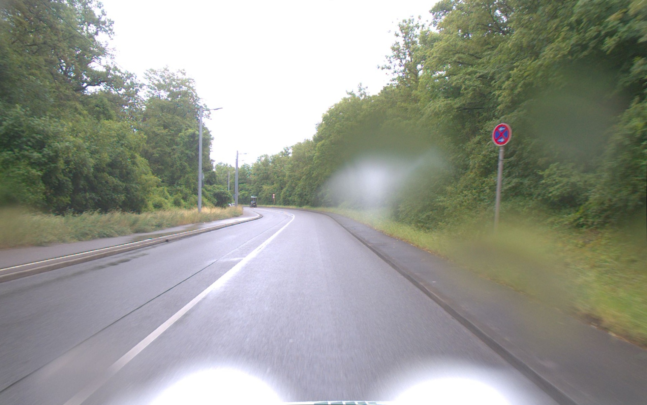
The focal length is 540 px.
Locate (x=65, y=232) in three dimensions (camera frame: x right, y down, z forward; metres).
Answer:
(-9.02, 1.07, 18.62)

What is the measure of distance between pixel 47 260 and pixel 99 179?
54.9ft

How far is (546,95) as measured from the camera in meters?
18.0

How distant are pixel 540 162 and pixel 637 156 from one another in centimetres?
585

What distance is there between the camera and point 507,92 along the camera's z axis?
59.4 ft

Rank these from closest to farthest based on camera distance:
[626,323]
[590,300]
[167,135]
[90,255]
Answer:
[626,323]
[590,300]
[90,255]
[167,135]

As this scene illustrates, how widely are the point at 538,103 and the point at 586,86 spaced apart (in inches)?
57.1

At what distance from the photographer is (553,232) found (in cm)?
1507

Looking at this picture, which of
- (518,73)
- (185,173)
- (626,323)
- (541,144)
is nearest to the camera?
(626,323)

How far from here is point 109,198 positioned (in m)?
29.8

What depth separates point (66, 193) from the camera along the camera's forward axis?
2447cm

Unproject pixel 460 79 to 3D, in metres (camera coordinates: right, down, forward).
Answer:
(5.19, -4.47, 21.45)

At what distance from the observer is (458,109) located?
2439 cm

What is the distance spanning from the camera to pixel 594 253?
1179cm

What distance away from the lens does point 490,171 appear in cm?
2115

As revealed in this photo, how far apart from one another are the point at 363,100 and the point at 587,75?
183ft

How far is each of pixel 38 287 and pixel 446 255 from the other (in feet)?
29.9

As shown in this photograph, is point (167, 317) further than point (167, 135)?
No

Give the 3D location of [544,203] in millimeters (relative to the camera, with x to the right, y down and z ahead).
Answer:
(6739, 114, 17039)

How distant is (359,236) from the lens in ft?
73.8

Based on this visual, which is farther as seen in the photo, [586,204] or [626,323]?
[586,204]

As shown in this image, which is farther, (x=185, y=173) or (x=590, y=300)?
(x=185, y=173)

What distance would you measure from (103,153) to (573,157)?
22.9 meters
